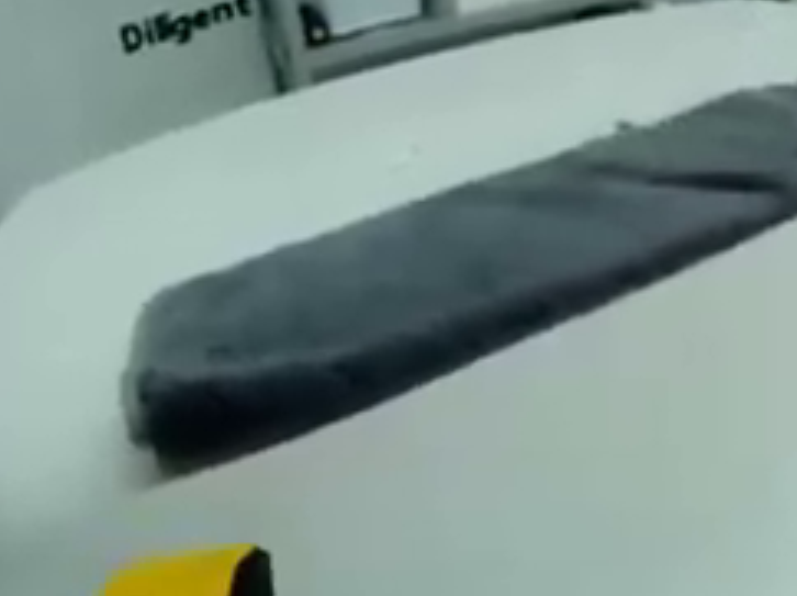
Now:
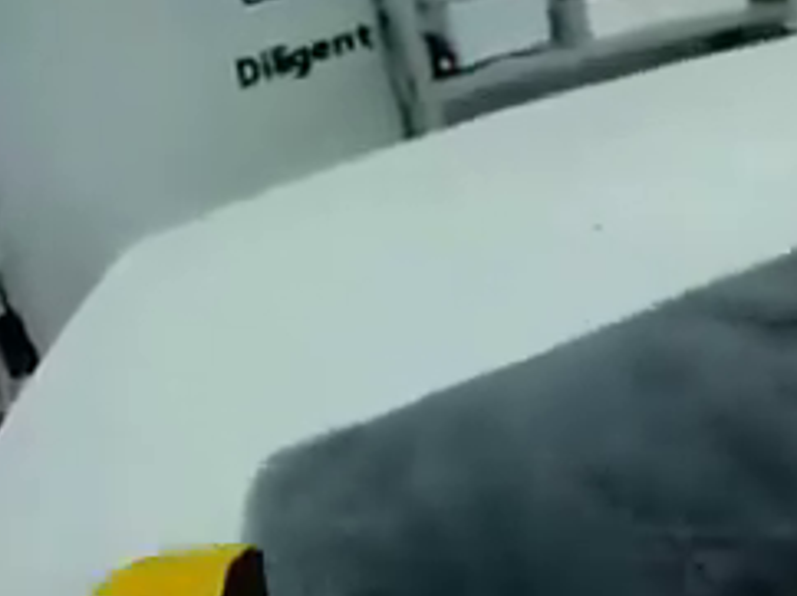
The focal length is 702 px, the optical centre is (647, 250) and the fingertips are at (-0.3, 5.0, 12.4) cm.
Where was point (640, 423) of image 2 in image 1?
[414, 258]
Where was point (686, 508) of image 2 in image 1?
[433, 302]
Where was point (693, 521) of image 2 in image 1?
[435, 309]
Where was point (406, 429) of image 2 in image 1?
[254, 270]
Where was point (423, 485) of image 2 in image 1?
[262, 295]
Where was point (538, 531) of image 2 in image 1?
[330, 315]
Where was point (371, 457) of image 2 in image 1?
[228, 286]
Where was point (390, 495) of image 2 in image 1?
[238, 302]
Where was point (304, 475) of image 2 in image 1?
[179, 301]
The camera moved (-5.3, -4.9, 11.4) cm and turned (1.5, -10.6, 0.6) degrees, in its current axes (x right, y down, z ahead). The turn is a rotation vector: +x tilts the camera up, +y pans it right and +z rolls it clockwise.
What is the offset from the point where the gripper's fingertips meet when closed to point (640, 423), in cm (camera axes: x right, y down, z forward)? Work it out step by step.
Same point in image 1: (414, 258)
Lens distortion: small
Without the rotation = (414, 258) rotated by (-1.5, 10.6, -0.6) degrees = (551, 277)
Disparity in y = 277 - 423 = -146 px
Pixels from centre = 277 - 250 = 27 px
Depth = (focal length · move down - pixels from centre · move ahead) / disparity = (702 · (-4.9) - 27 · 11.4) / (-146) = (-3439.8 - 307.8) / (-146) = -3747.6 / (-146) = 25.7 cm
Right of the camera = (x - centre x) · depth / focal length = (640 - 647) · 25.7 / 702 = -0.3 cm
Down from the camera = (y - centre y) · depth / focal length = (423 - 250) · 25.7 / 702 = 6.3 cm
Offset = (right, down, depth) - fingertips = (-0.3, 6.3, 25.7) - (-0.3, 5.0, 12.4) = (0.0, 1.3, 13.3) cm
Is that point where the fingertips would close? no
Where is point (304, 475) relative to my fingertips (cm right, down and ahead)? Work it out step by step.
Same point in image 1: (179, 301)
Lens distortion: too large to triangulate
Depth ≈ 24.0 cm
Right of the camera ≈ -13.4 cm
Down from the camera ≈ 8.8 cm
Offset = (right, down, depth) - fingertips = (-13.4, 8.8, 24.0) - (-0.3, 5.0, 12.4) = (-13.1, 3.8, 11.6) cm
Is that point where the fingertips would close? no
